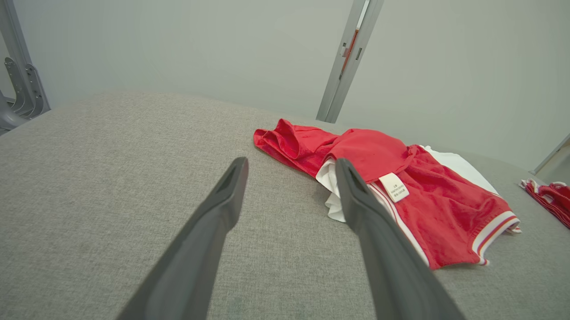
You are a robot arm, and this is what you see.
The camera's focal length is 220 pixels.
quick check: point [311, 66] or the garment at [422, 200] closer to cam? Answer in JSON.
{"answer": "garment at [422, 200]"}
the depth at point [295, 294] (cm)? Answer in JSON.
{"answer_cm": 17.1}
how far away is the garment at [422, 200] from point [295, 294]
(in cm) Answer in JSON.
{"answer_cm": 19.7}
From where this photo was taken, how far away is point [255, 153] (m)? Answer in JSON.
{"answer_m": 0.298}
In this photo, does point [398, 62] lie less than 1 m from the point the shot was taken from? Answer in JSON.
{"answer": true}
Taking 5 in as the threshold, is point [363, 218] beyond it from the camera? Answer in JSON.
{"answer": false}
